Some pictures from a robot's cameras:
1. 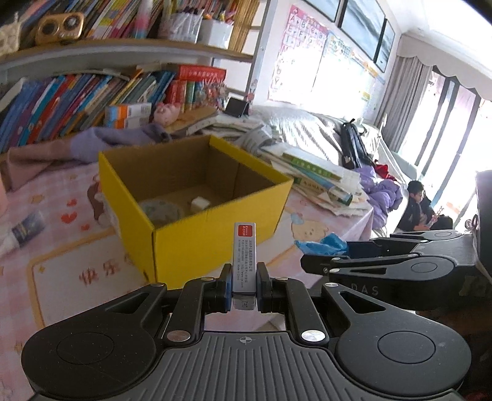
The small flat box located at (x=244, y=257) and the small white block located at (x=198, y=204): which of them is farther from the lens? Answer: The small white block
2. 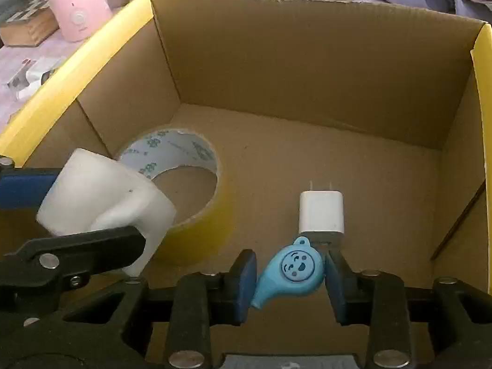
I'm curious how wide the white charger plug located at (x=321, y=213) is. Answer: Around 2.6 centimetres
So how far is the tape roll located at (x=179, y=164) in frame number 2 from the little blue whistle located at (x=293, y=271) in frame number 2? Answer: Around 15.7 centimetres
